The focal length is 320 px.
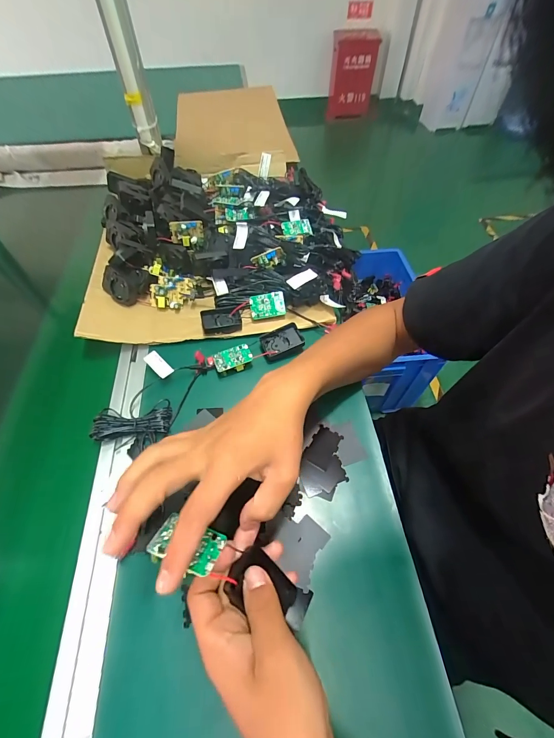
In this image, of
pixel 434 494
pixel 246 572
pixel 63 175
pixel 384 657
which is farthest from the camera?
pixel 63 175

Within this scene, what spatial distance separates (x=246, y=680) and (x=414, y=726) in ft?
0.604

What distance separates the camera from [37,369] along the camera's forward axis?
1.039 meters

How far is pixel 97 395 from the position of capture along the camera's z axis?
1.205m

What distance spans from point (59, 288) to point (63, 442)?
536mm

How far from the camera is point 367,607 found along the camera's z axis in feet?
1.038

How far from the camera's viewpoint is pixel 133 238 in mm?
543

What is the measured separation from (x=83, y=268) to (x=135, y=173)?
545 millimetres

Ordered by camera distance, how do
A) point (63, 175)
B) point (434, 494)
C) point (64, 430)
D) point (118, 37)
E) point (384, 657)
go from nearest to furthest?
1. point (384, 657)
2. point (434, 494)
3. point (118, 37)
4. point (63, 175)
5. point (64, 430)

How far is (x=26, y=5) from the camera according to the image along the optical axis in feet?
2.081

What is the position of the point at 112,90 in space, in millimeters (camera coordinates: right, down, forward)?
(-360, -610, 712)

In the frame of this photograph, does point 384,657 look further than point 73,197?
No

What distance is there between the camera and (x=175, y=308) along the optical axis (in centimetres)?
51.5

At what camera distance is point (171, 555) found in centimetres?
21.1

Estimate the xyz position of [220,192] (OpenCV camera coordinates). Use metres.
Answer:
(-0.101, -0.317, 0.582)

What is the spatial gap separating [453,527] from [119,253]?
0.576 meters

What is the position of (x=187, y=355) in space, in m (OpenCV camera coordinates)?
(-0.133, -0.020, 0.481)

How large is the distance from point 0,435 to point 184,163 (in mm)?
975

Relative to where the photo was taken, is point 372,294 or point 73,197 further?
point 372,294

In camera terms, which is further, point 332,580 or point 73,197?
point 73,197

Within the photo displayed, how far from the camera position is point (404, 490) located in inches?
18.05

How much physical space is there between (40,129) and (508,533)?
132.6cm

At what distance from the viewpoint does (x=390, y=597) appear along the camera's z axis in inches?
12.68
